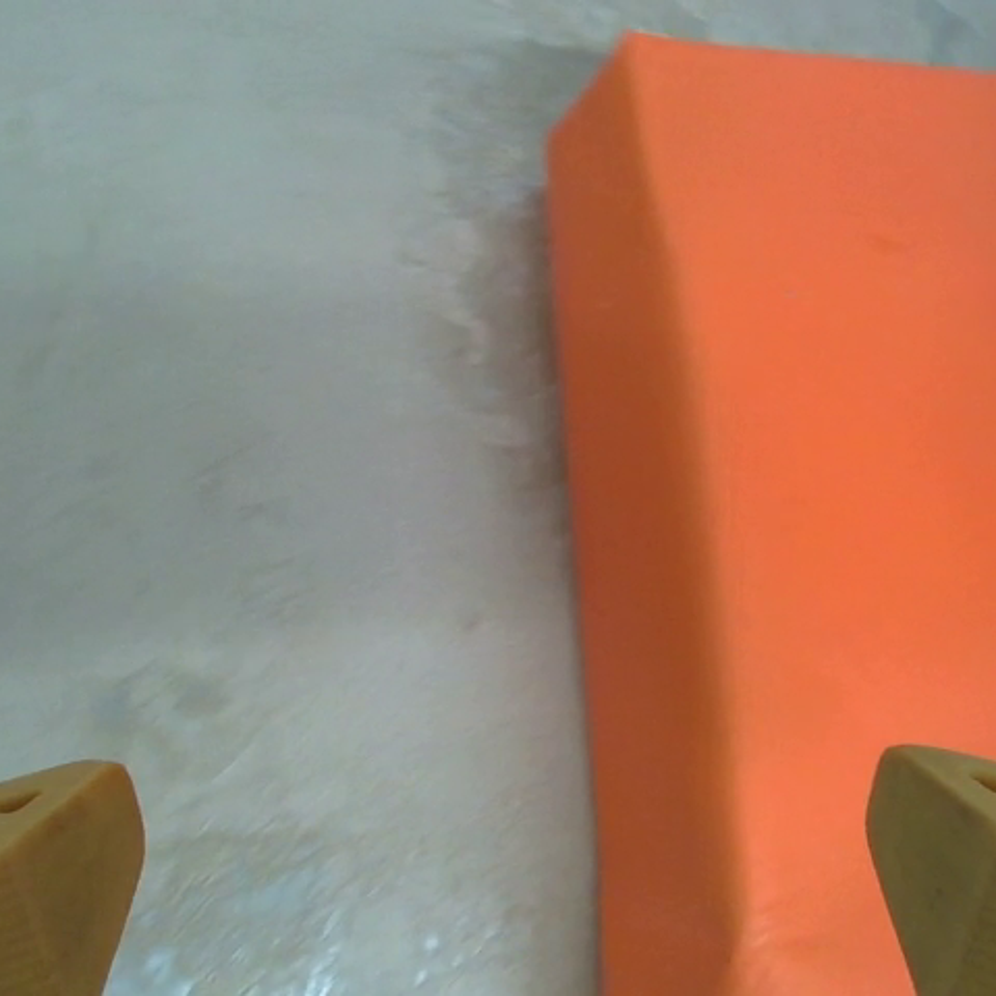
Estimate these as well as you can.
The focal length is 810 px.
| the orange box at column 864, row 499 lateral position vs fingertips (mm; count right as positive) | 86 |
| gripper advance to level with the orange box (mm) | 101 |
